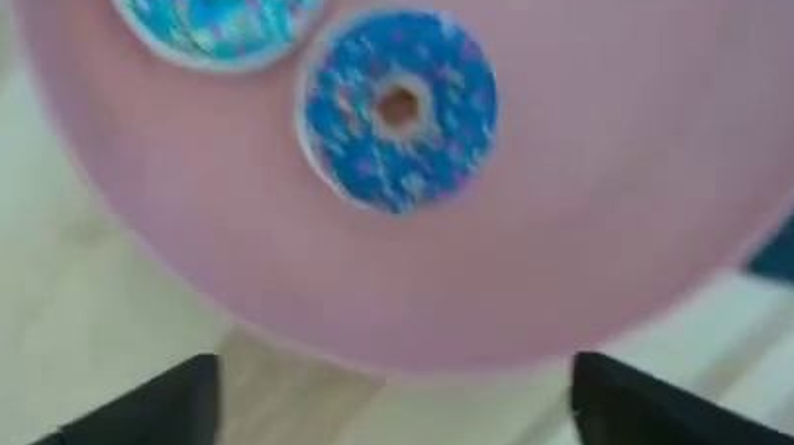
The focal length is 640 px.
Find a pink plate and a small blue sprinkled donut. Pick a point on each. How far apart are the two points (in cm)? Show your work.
Pink plate: at (685, 65), depth ≈ 16.3 cm
Small blue sprinkled donut: at (398, 112), depth ≈ 15.1 cm
Difference across the image ≈ 7.7 cm
Depth difference = 16.3 - 15.1 = 1.2 cm
Distance = sqrt(difference across the image^2 + depth difference^2) = sqrt(7.7^2 + 1.2^2) = 7.8 cm
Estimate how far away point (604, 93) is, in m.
0.165
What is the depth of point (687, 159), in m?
0.165
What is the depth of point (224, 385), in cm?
18.7
